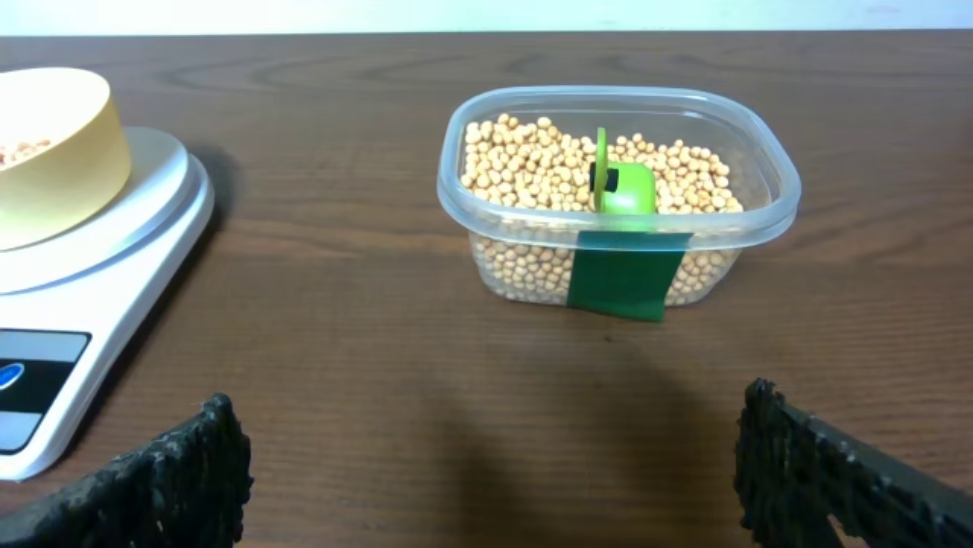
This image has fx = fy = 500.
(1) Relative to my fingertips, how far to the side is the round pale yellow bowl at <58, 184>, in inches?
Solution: Left 7.9 inches.
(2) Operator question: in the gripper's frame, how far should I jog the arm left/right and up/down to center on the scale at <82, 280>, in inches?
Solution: Left 8.0 inches and down 1.4 inches.
